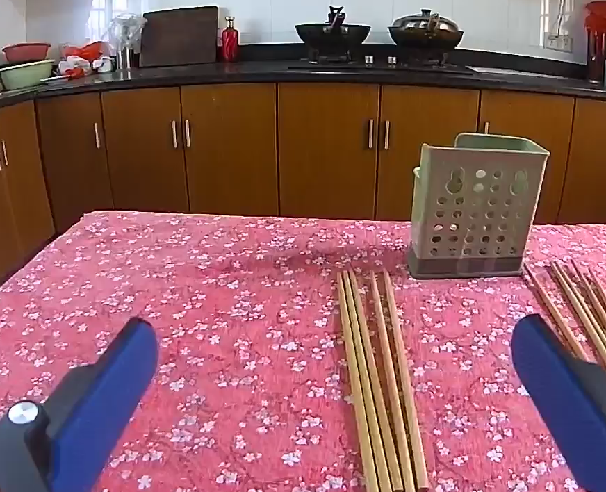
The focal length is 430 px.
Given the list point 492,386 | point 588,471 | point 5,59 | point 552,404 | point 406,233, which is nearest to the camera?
point 588,471

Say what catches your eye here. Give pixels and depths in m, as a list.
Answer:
- perforated holder (471, 208): 0.398 m
- worktop (215, 306): 0.394 m

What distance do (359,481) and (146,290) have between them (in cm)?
28.2

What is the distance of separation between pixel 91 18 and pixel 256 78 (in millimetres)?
1307

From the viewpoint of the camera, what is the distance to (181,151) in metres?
1.616

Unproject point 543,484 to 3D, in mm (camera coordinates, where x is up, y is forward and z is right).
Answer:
(-152, 203, 143)

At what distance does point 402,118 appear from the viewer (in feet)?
4.844

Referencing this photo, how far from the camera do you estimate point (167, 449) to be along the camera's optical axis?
245 mm

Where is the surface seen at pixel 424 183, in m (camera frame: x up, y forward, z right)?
(0.059, 0.394, 0.116)

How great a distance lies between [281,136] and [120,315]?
50.06 inches

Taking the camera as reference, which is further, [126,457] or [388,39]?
[388,39]

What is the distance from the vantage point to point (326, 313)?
0.386m

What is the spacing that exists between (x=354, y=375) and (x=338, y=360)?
0.088ft

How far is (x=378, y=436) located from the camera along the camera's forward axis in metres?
0.253

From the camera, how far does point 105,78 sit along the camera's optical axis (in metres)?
1.666

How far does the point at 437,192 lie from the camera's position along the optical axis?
0.391 metres

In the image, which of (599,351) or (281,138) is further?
(281,138)

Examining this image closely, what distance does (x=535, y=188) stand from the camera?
0.385m
